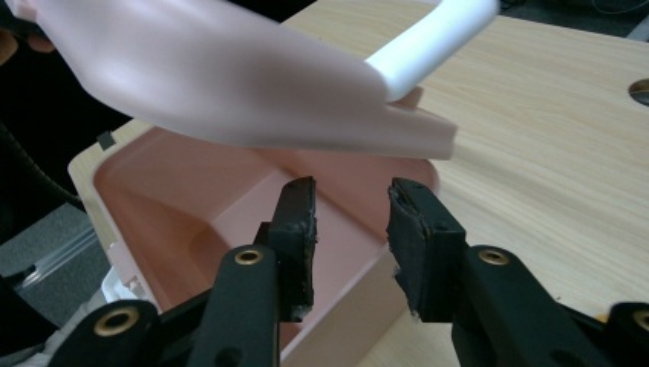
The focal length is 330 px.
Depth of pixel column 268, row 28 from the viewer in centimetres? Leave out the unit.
7.5
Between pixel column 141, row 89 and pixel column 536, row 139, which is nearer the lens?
pixel column 141, row 89
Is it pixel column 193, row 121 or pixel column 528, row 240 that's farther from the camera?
pixel column 528, row 240
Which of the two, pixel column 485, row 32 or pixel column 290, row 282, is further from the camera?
pixel column 485, row 32
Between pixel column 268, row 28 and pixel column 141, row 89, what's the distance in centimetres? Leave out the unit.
3.1
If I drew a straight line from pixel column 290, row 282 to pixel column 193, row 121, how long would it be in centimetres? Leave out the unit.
4.2
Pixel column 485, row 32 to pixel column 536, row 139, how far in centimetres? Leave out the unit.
21.4
